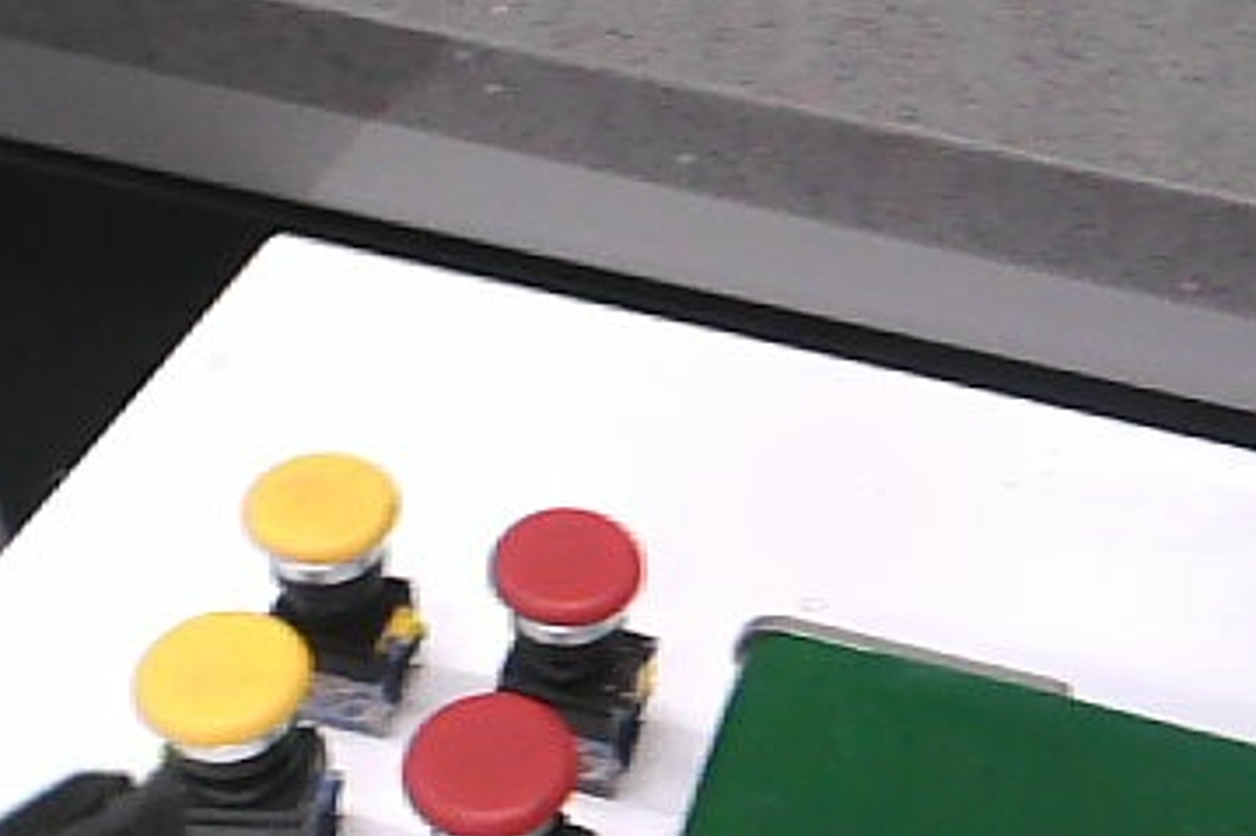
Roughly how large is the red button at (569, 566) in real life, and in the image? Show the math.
Actual size: about 3.5 cm
Edges: (495, 566), (641, 566)
Size in the image = 641 - 495 = 146 px
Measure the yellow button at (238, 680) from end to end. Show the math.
Actual size: about 3.7 cm
Edges: (138, 680), (309, 680)
Size in the image = 309 - 138 = 171 px
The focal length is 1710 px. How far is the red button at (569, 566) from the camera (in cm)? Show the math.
Distance = focal length * actual size / size in the image = 1710 * 3.5 / 146 = 41.0 cm
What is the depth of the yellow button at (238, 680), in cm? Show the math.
Distance = focal length * actual size / size in the image = 1710 * 3.7 / 171 = 37.0 cm
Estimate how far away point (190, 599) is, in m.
0.49
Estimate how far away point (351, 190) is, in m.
0.62
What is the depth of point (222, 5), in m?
0.57
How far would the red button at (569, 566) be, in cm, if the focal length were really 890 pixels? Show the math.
Distance = focal length * actual size / size in the image = 890 * 3.5 / 146 = 21.3 cm
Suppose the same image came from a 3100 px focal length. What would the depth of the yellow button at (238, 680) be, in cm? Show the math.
Distance = focal length * actual size / size in the image = 3100 * 3.7 / 171 = 67.1 cm
